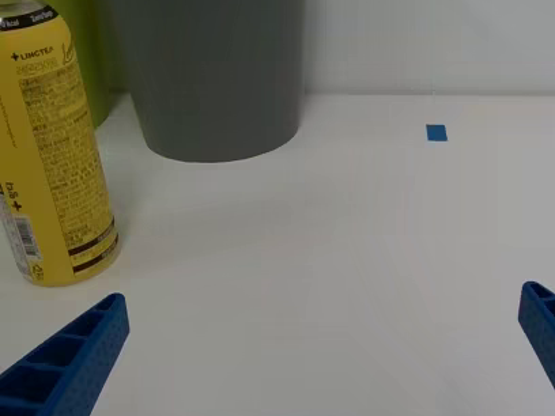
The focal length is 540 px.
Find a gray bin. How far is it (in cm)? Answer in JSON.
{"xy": [204, 19], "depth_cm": 42.0}
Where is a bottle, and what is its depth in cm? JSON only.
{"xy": [46, 148], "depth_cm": 29.6}
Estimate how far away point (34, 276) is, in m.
0.330
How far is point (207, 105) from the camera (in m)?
0.459
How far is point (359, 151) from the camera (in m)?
0.506
